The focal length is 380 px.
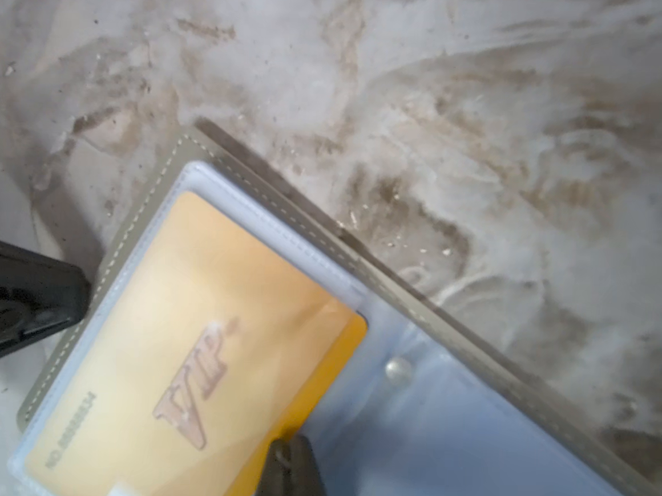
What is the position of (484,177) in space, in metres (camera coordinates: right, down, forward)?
(0.036, -0.016, 0.095)

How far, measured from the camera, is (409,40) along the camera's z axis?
0.317 ft

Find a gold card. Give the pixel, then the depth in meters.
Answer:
(202, 369), 0.092 meters

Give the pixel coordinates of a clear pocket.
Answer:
(271, 230)

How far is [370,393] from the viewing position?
93 millimetres

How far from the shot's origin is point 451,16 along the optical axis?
0.095m

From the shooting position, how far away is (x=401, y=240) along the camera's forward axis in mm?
98

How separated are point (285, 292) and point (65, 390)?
0.211 feet

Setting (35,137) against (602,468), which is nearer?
(602,468)

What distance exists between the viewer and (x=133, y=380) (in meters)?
0.094

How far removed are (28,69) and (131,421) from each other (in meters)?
0.107

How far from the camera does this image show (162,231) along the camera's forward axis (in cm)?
9.1

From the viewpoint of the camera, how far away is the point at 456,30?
95 millimetres

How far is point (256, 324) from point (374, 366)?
0.029m

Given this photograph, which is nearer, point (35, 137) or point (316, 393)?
point (316, 393)

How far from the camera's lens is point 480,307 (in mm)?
96

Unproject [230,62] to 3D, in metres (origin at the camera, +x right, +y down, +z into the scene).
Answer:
(-0.028, -0.048, 0.103)
